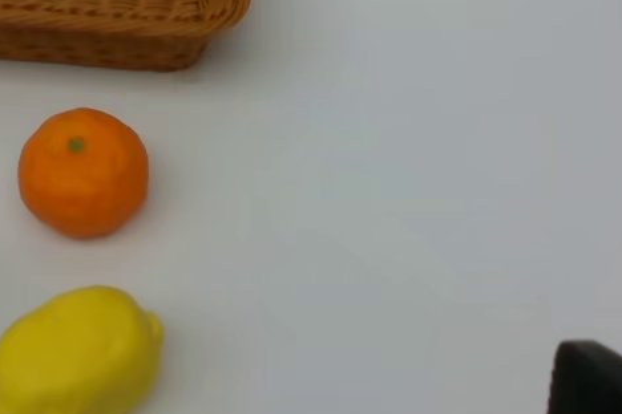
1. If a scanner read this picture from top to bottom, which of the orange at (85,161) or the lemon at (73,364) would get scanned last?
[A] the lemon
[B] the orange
A
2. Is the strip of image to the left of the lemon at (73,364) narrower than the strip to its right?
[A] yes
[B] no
A
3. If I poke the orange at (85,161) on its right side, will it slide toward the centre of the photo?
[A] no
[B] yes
A
